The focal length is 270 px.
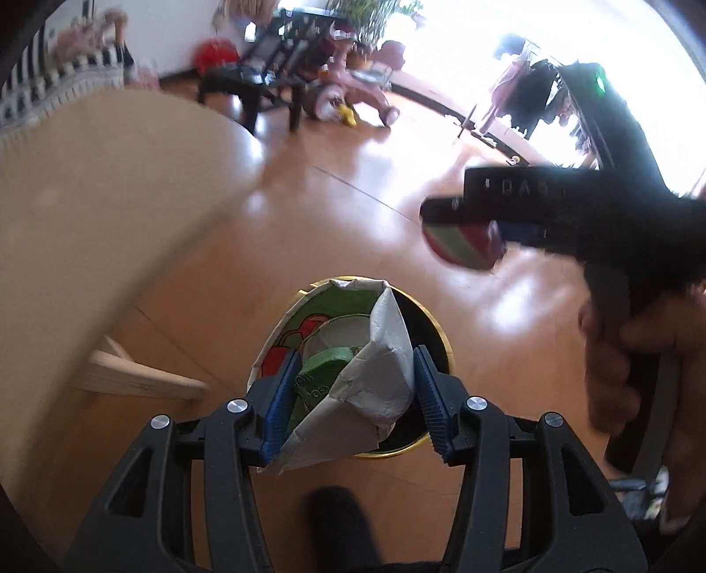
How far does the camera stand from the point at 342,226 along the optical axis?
0.833 m

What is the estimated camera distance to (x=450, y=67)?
2.065 m

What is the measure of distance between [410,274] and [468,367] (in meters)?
0.326

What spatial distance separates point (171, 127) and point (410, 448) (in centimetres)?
41.5

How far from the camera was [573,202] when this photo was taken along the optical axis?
76mm

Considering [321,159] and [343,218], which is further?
[321,159]

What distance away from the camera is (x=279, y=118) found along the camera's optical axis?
1.174m

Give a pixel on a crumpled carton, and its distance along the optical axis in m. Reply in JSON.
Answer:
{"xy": [353, 370], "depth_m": 0.086}

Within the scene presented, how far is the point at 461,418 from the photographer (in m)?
0.071

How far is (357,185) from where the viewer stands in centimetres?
99.5

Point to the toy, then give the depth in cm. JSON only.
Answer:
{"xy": [459, 247], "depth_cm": 16.7}

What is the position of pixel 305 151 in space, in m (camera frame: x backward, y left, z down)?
(-1.037, 0.207, -0.570)

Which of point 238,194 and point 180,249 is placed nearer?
point 180,249

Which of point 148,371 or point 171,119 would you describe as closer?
point 171,119

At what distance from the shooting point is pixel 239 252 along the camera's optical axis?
2.140 ft

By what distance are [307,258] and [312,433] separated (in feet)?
2.128

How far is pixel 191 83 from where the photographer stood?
1277mm

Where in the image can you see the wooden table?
(88, 211)

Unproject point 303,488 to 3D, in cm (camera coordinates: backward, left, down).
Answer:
(-40.2, 9.6, 38.0)

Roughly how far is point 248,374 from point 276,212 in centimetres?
48.9
